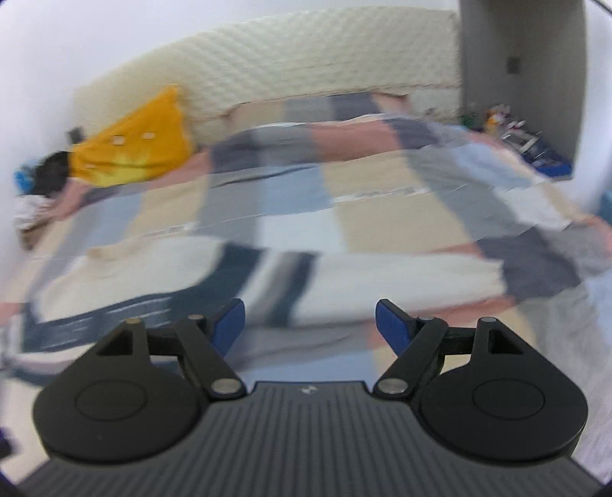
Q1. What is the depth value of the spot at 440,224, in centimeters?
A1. about 51 cm

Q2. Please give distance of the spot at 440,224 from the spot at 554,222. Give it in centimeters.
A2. about 27 cm

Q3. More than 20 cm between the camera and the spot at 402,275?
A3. yes

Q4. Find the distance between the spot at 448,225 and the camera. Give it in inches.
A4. about 20 in

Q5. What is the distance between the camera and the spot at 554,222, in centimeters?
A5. about 44 cm

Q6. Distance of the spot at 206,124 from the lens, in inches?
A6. about 41 in

